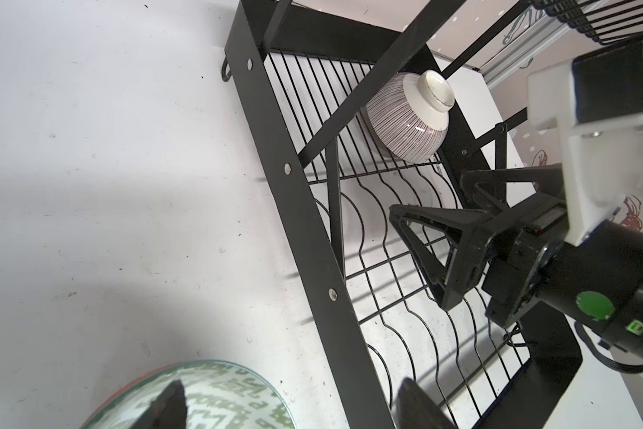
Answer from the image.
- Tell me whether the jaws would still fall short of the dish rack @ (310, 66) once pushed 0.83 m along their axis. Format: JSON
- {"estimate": false}
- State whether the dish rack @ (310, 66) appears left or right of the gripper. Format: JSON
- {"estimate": "right"}
